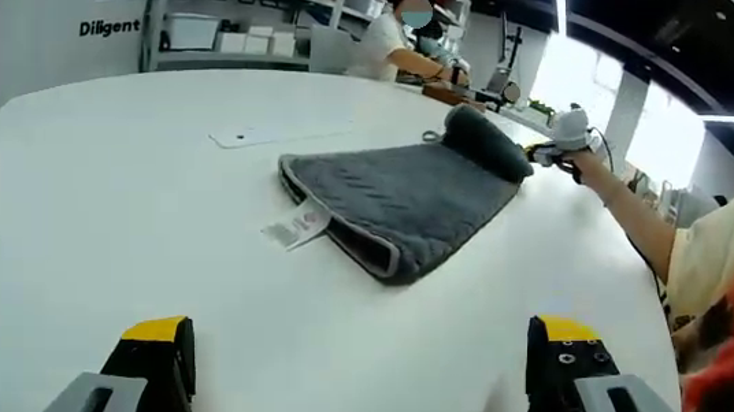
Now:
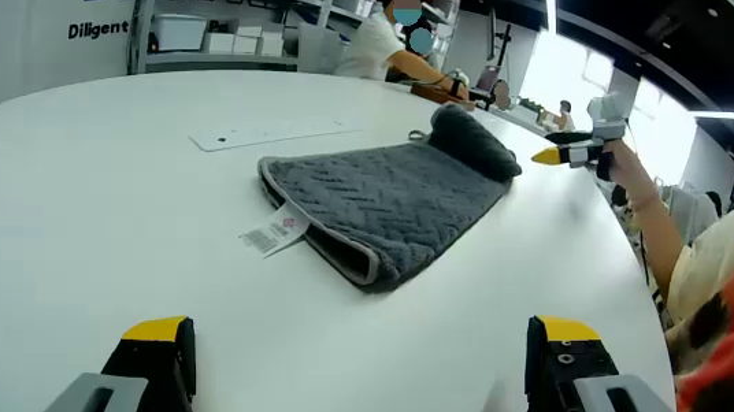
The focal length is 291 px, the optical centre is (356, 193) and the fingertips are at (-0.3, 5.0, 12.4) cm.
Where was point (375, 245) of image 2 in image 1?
[396, 239]
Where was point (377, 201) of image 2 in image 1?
[395, 199]
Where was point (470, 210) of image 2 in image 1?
[484, 208]
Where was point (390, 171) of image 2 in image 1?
[407, 170]
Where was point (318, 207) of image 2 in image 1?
[339, 203]
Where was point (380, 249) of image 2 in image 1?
[400, 243]
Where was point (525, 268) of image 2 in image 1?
[535, 266]
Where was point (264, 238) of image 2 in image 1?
[287, 232]
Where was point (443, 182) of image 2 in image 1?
[457, 181]
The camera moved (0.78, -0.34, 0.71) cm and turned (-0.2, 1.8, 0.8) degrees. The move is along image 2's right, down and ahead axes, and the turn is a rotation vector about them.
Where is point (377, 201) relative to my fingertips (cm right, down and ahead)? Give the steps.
Match in image 1: (395, 199)
Lens distortion: small
With the camera's turn undone = (395, 199) rotated by (0.2, -1.8, -0.8) degrees = (386, 197)
Disparity in x = 386 - 377 = 9 px, too small to triangulate
Estimated depth ≈ 25.8 cm
Right of the camera = (x - centre x) × depth / focal length = (377 - 356) × 25.8 / 291 = 1.9 cm
Down from the camera = (y - centre y) × depth / focal length = (201 - 193) × 25.8 / 291 = 0.7 cm
From the fingertips = (right, down, depth) - fingertips = (1.9, 0.7, 25.8) - (-0.3, 5.0, 12.4) = (2.2, -4.3, 13.4) cm
If I closed now, would that point be between the fingertips? no
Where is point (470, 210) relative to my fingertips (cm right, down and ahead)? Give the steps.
Match in image 1: (484, 208)
Lens distortion: small
With the camera's turn undone = (484, 208) rotated by (0.2, -1.8, -0.8) degrees = (473, 205)
Disparity in y = 205 - 210 = -5 px, too small to triangulate
Estimated depth ≈ 29.5 cm
Right of the camera ≈ 12.2 cm
Down from the camera ≈ 1.7 cm
From the fingertips = (right, down, depth) - fingertips = (12.2, 1.7, 29.5) - (-0.3, 5.0, 12.4) = (12.5, -3.3, 17.1) cm
If I closed now, would that point be between the fingertips? no
